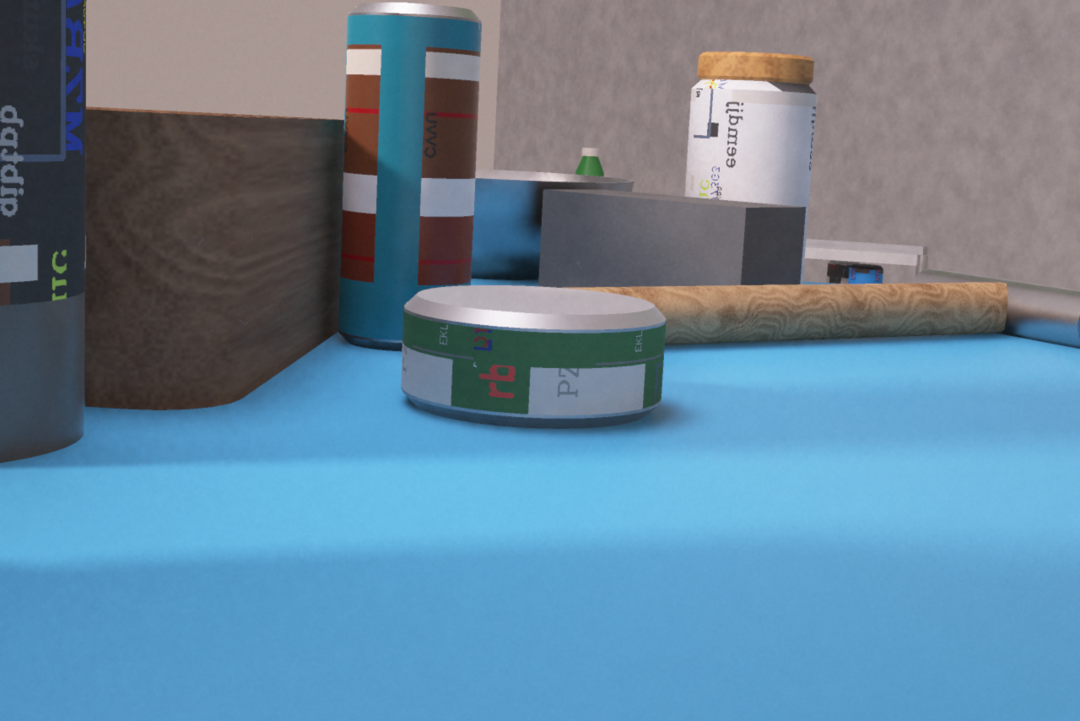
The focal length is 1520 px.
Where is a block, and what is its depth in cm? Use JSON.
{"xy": [666, 241], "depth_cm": 76.9}
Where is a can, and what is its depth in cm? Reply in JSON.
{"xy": [406, 162], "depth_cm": 58.3}
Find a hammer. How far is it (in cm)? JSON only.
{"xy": [865, 310], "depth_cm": 68.7}
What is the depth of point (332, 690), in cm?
24.3
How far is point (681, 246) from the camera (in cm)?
76.3
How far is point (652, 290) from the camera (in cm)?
63.6
